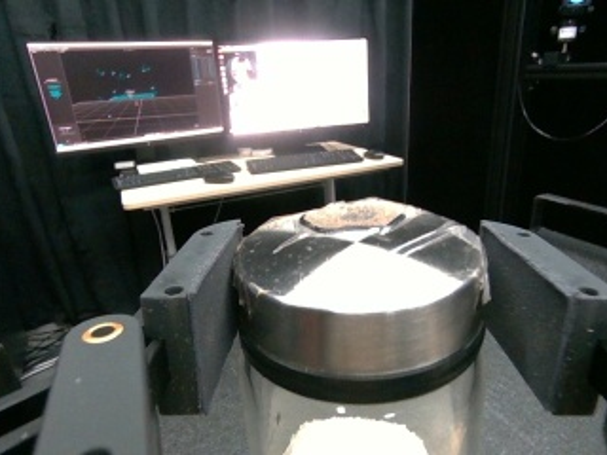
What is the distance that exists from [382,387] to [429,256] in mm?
28

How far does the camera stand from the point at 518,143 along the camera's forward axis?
125.1cm

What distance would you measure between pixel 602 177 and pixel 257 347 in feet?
4.308

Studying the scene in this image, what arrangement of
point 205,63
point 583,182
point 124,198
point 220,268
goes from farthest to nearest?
point 205,63 → point 124,198 → point 583,182 → point 220,268

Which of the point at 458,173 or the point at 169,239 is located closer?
the point at 458,173

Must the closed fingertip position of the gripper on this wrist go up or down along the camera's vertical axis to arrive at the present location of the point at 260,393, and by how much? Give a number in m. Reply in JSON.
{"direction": "down", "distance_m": 0.026}

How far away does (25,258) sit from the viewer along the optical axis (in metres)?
1.792

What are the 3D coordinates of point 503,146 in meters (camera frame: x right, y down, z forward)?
(0.620, -0.250, 1.251)

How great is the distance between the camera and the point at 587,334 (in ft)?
0.223

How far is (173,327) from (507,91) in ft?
4.466

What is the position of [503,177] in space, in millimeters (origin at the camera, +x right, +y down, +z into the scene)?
(630, -158, 1271)

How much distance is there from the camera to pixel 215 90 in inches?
70.22

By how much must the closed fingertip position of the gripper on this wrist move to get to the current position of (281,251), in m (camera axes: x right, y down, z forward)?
(-0.018, -0.003, -0.023)

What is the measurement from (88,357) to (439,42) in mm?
1531

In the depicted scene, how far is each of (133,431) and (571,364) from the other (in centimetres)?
7.0

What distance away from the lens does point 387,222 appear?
0.098m

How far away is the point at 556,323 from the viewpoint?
70 mm

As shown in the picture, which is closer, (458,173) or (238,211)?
(458,173)

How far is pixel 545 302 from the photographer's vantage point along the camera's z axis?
7.4cm

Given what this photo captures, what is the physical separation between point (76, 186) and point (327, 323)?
1987mm

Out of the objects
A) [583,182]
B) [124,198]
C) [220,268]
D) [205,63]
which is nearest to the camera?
[220,268]

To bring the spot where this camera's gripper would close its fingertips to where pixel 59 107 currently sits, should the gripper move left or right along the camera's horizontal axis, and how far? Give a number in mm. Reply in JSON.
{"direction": "left", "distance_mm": 899}

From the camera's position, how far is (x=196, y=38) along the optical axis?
67.32 inches

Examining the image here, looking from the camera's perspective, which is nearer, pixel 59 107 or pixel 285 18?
pixel 59 107

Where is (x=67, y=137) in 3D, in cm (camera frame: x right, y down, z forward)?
(-87.6, -33.5, 155.6)

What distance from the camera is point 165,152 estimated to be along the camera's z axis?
71.96 inches

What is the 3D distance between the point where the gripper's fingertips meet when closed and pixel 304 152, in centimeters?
182.3
